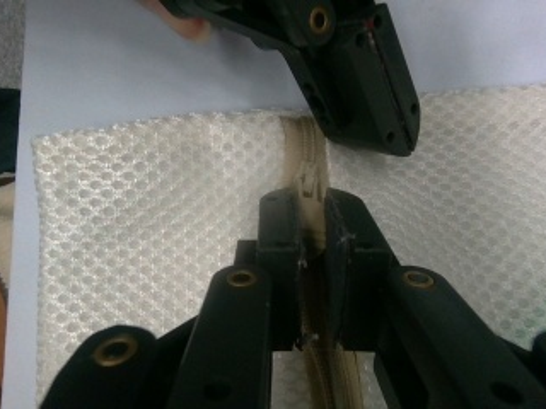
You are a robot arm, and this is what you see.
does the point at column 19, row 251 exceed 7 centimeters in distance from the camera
yes

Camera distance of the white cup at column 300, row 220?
I can't answer that: there isn't a white cup in the photo.

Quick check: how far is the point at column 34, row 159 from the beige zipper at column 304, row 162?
~9.2 centimeters

